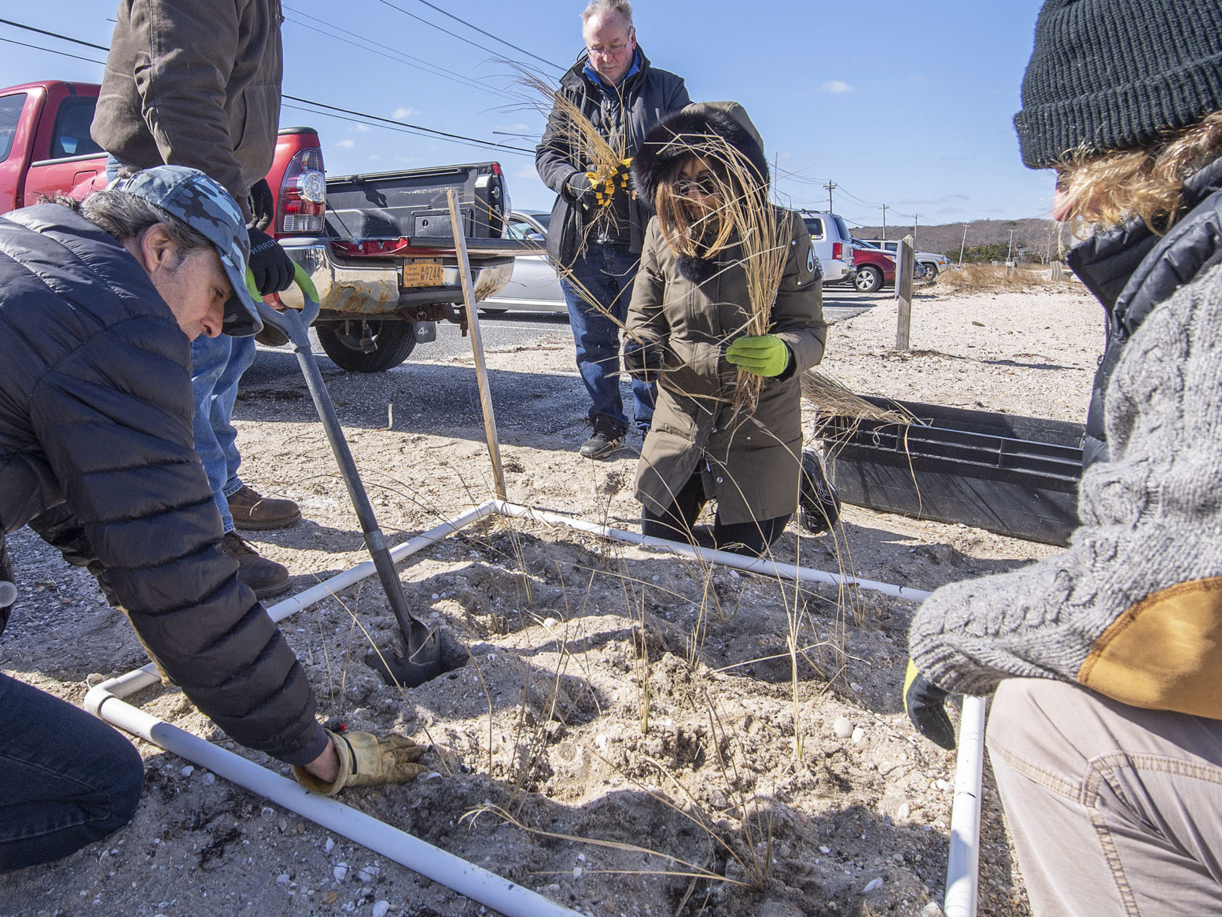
Report the depth value at the beige work glove at (365,761). (in m) Leave out the unit. Answer: 1.83
What is the depth value of the camouflage baseball cap? (in m) Leave out the unit. Answer: 1.62
Who's farther from the camera here, the metal shovel or point (403,875)? Answer: metal shovel
Measure the beige work glove at (365,761) to the metal shovel at (410,635), straight line. (in m) Leave out the unit. Answer: 0.42
What's the z-distance of point (23,380) from the camera? (in m) Leave out the unit. Answer: 1.42
How far apart, point to point, are point (403,875) and the camouflage baseball cap at (206,220)? (in m) Leave out the unit. Answer: 1.00
depth of point (206,665)
(in m) Leave out the unit. Answer: 1.52
I'd like the distance from the camera to point (742,471). (in m) Leave out the unit. Answer: 2.85
